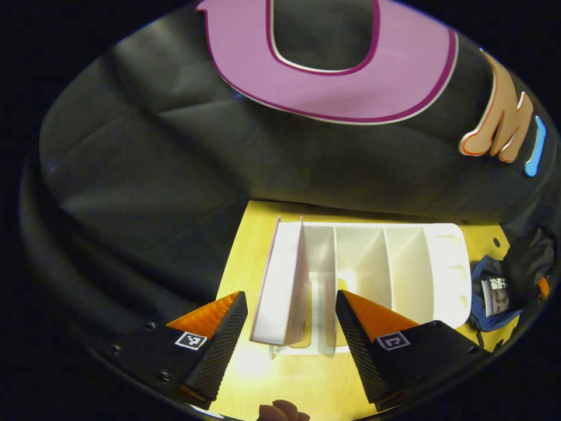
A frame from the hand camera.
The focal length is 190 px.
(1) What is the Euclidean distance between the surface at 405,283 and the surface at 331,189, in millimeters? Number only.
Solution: 270
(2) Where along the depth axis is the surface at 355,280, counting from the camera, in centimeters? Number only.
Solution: 35.3
